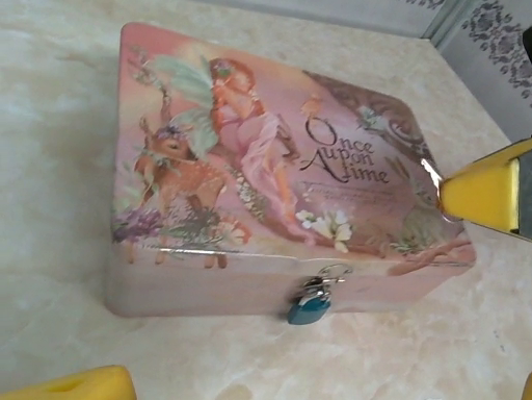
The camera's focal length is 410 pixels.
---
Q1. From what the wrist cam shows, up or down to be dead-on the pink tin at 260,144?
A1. Up

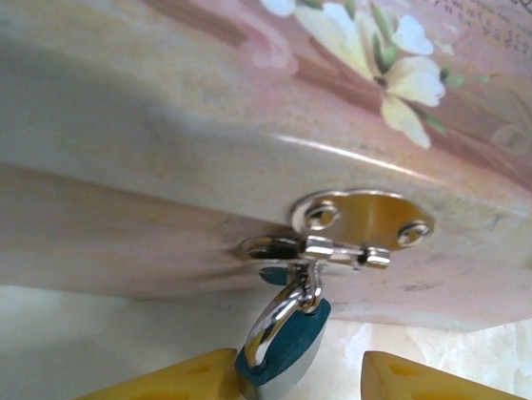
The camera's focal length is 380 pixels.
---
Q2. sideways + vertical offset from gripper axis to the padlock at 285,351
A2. Left by 3 millimetres; up by 17 millimetres

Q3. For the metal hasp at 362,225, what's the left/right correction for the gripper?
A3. Right by 9 millimetres

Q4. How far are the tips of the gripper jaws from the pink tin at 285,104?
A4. 69 millimetres

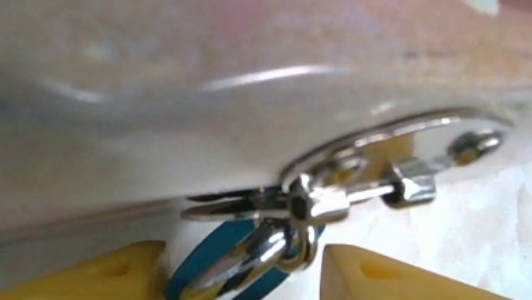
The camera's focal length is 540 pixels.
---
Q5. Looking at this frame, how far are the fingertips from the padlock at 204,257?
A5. 11 millimetres

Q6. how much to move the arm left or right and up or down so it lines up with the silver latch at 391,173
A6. Right by 18 millimetres; up by 30 millimetres

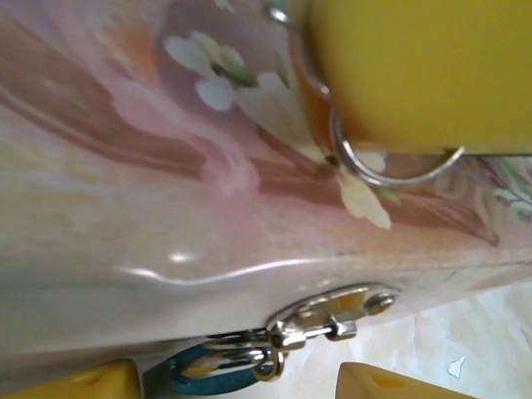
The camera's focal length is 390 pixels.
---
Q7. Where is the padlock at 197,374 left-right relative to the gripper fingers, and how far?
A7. Left by 9 millimetres

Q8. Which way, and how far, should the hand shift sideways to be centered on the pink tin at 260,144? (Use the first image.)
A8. Left by 43 millimetres

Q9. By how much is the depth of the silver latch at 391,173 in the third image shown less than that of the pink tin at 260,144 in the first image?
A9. 192 millimetres

